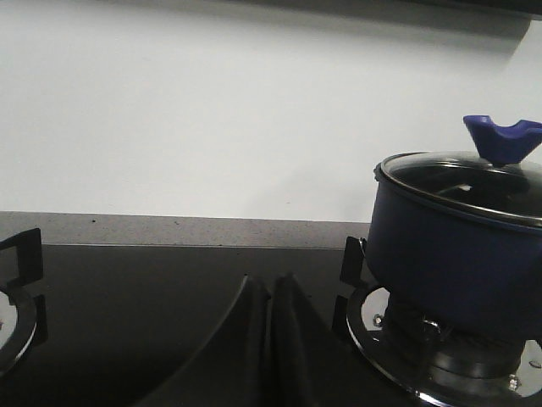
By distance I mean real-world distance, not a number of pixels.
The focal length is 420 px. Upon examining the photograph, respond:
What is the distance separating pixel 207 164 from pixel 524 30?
0.464 meters

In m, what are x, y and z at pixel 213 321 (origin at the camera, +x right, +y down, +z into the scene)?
(-0.051, 0.120, 0.373)

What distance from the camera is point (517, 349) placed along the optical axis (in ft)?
1.034

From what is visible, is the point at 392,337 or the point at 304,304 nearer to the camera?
the point at 304,304

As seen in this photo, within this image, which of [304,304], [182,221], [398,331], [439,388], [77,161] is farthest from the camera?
[182,221]

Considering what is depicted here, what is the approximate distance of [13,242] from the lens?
1.141ft

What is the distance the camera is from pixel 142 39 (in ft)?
1.590

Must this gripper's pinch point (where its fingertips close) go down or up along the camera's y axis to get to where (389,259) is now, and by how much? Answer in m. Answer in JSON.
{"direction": "down", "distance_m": 0.022}

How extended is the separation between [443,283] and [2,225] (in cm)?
48.3

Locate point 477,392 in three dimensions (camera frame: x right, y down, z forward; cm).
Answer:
(14.9, 14.9, 30.5)

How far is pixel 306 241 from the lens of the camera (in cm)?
54.5

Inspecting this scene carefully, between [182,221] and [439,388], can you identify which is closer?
[439,388]

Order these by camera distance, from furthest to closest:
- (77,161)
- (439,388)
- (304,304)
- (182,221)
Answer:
(182,221) → (77,161) → (439,388) → (304,304)

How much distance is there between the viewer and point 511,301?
269 millimetres

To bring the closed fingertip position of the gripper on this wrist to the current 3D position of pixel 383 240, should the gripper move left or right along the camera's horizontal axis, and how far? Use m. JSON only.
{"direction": "right", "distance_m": 0.088}

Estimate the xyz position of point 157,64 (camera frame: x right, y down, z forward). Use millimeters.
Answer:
(-135, -144, 498)

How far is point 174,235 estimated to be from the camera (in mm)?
522

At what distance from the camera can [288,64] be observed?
1.723 feet

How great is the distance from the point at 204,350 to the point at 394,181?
0.261 meters

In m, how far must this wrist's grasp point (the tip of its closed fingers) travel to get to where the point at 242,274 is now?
0.344

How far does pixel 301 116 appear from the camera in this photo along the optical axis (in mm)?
552

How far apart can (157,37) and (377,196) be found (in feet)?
1.042

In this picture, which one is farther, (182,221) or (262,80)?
(182,221)

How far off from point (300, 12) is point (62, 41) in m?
0.275

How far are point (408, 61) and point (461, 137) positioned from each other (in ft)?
0.472

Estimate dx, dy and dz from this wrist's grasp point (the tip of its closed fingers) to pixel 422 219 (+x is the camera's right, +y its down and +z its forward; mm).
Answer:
(104, -11, 171)

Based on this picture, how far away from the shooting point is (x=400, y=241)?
30.8 cm
